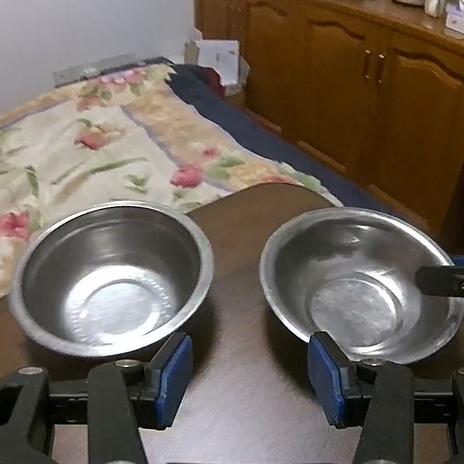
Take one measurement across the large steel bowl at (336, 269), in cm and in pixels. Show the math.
Physical size ≈ 12.8 cm
Edge pixels: (264, 246), (460, 321)
Size in the image = √((460 - 264)² + (321 - 246)²) = 210 px
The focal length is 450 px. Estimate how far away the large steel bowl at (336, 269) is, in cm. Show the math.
Distance from the camera = focal length × physical size / size in the image = 450 × 12.8 / 210 = 27.4 cm
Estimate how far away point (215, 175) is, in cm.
87.7
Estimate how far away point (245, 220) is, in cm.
35.5
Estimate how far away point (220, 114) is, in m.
1.102
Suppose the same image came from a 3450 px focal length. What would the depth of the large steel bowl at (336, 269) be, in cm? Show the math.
Distance from the camera = focal length × physical size / size in the image = 3450 × 12.8 / 210 = 210.3 cm
